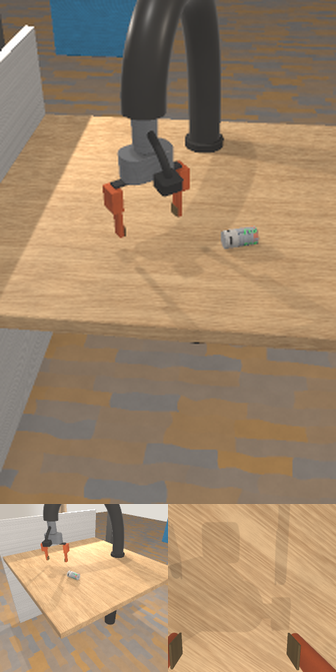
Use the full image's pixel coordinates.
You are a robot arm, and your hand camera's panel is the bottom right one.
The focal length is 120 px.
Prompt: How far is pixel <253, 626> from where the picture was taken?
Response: It's 6.3 inches away.

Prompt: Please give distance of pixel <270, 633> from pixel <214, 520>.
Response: Best guess: 6.2 inches.

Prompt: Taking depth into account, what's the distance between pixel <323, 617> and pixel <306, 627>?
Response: Straight line: 0.9 inches.

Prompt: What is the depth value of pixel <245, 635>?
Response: Depth: 6.3 inches.

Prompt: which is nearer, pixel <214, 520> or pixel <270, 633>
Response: The nearer one is pixel <214, 520>.

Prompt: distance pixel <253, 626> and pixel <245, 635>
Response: It's about 0.7 inches.

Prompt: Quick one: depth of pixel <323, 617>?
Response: Looks like 6.6 inches.

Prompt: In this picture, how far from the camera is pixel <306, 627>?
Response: About 6.6 inches from the camera.

